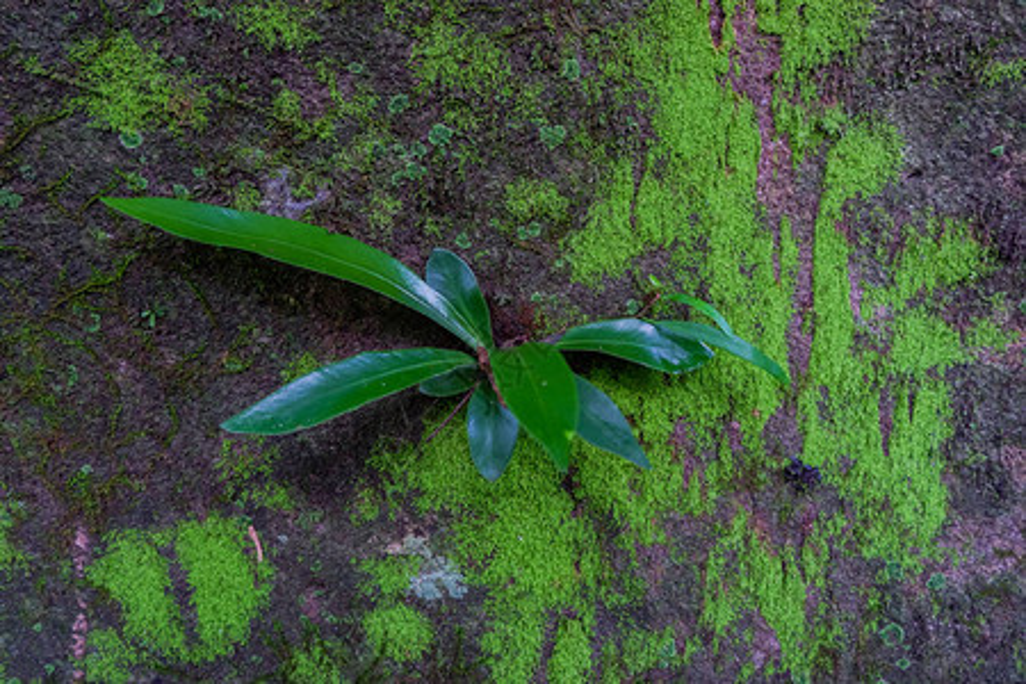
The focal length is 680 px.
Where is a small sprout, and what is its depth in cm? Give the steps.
Position in the image: (445, 370)
Endpoints: (103, 199), (787, 377)
Span in pixels = √((787 - 103)² + (377 - 199)²) = 707 px
Actual span ≈ 18.4 cm
Depth = focal length · actual span / span in pixels = 680 · 18.4 / 707 = 17.7 cm
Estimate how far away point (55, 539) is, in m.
0.189
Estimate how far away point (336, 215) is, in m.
0.199
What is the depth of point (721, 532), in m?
0.196
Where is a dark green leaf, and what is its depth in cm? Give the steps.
Position in the image: (299, 254)
Endpoints: (103, 199), (482, 340)
Span in pixels = √((482 - 103)² + (340 - 199)²) = 404 px
Actual span ≈ 10.6 cm
Depth = focal length · actual span / span in pixels = 680 · 10.6 / 404 = 17.8 cm
